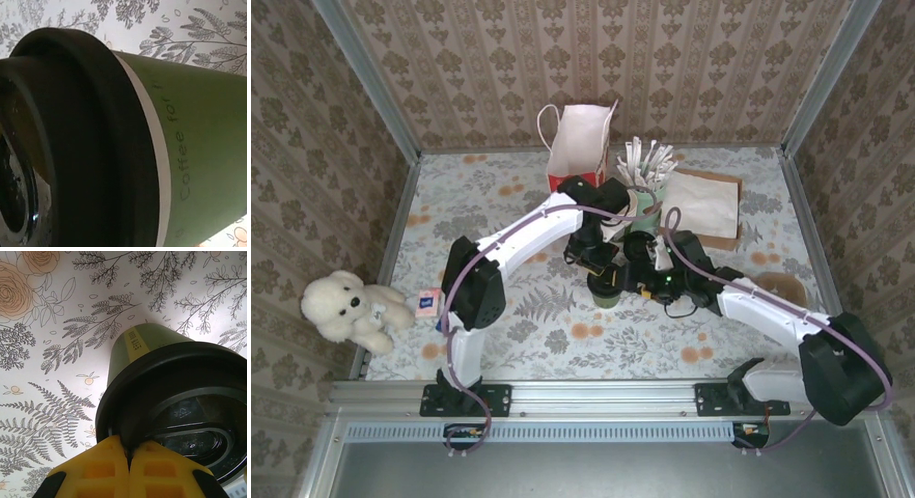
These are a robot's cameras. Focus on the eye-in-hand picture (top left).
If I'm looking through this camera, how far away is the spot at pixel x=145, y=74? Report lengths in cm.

About 9.9 cm.

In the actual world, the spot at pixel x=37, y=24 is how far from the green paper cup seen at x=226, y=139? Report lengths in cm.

It's about 29.6 cm.

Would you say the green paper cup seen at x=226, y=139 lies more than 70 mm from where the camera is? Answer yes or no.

yes

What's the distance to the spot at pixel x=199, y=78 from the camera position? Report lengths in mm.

Estimated at 120 mm.

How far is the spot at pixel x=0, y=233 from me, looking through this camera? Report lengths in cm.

Somewhere near 12.0 cm.

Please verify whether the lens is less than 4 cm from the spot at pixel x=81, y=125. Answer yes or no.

no

